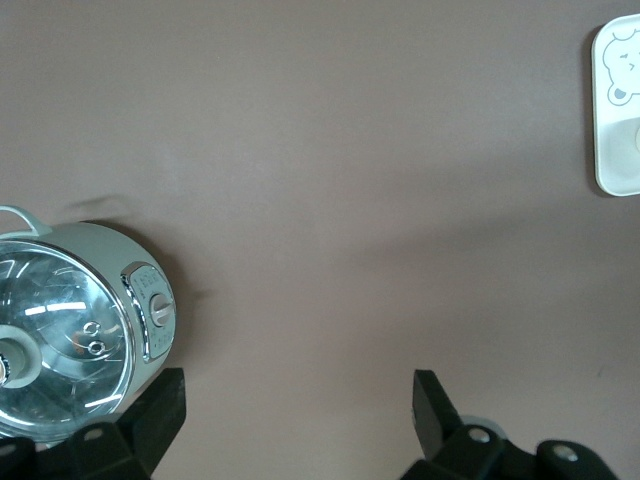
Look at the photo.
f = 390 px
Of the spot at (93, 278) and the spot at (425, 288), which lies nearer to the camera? I'd say the spot at (93, 278).
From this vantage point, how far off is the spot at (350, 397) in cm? 57.9 centimetres, roughly.
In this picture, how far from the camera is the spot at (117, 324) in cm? That's 49.3 centimetres.
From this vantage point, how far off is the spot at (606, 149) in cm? It's roughly 50.8 centimetres from the lens.
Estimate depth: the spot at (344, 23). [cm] 49.3 centimetres.
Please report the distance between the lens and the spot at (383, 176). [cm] The spot at (383, 176) sits about 52.4 centimetres away.
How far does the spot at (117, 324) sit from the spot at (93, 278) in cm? I'd say 10.3 centimetres.
